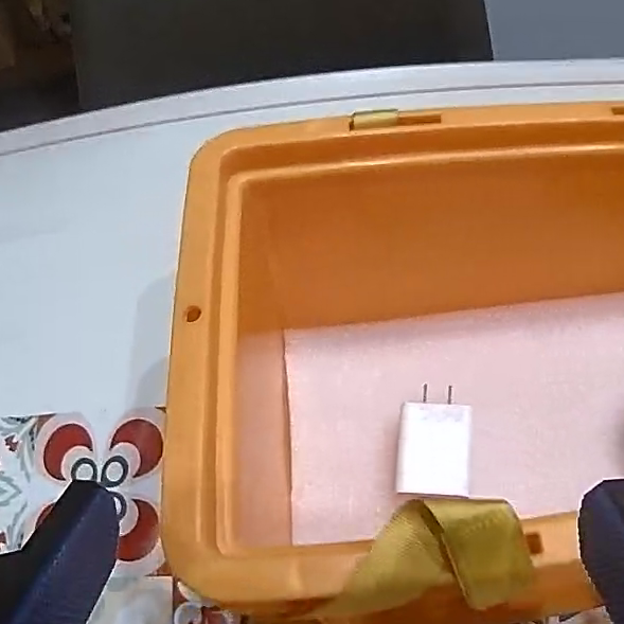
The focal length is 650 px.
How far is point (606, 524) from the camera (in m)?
0.10
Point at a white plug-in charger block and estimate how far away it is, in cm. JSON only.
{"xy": [435, 431], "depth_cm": 30.7}
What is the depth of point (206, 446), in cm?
19.6
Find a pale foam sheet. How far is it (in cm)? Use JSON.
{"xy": [553, 378], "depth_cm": 34.6}
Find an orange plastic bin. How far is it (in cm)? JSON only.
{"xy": [364, 226], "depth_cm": 30.7}
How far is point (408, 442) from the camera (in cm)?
30.4
